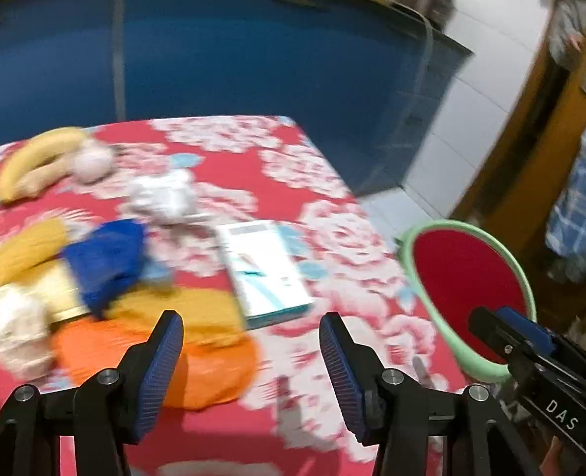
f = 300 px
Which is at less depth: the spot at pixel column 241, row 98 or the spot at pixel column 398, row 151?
The spot at pixel column 241, row 98.
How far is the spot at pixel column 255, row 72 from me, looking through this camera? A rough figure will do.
0.58 m.
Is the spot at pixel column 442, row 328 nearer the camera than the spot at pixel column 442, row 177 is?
Yes.
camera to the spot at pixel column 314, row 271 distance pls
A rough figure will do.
0.27 m.
